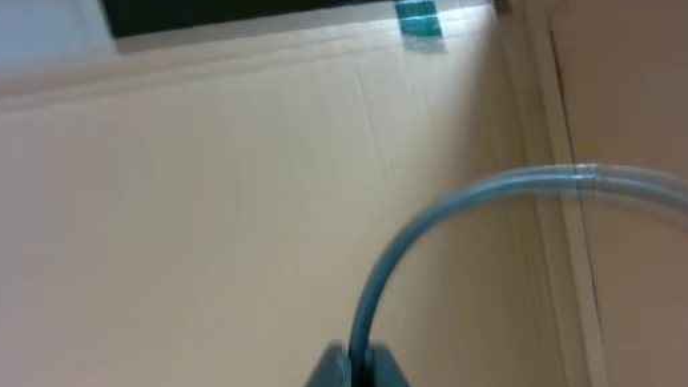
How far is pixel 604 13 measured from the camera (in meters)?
0.386

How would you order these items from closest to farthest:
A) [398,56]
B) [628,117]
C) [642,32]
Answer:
[642,32] < [628,117] < [398,56]

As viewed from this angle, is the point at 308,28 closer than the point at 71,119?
No

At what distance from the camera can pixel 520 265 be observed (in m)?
0.508

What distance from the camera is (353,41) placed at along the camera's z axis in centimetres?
44.4

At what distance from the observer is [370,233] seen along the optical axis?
450 millimetres

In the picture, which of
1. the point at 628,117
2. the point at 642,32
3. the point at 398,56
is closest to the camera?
the point at 642,32

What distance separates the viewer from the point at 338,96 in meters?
0.439

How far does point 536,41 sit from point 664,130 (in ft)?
0.545

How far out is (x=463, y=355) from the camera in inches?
19.49

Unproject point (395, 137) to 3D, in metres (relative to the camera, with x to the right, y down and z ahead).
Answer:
(0.055, -0.059, 0.456)

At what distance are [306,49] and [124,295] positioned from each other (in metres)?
0.287

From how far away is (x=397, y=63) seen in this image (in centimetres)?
45.5

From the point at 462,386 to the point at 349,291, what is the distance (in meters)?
0.191

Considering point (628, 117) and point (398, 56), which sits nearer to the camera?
point (628, 117)

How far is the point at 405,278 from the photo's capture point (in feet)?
1.529

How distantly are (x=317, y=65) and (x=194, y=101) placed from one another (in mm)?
123

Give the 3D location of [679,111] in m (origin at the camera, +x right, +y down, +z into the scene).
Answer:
(0.277, -0.068, 0.345)

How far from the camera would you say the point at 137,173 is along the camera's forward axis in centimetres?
38.7

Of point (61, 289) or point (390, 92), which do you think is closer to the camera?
point (61, 289)

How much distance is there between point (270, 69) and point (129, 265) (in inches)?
8.71

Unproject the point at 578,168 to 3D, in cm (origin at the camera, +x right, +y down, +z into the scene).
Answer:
(25.4, -2.7, 45.7)

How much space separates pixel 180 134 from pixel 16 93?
0.421ft
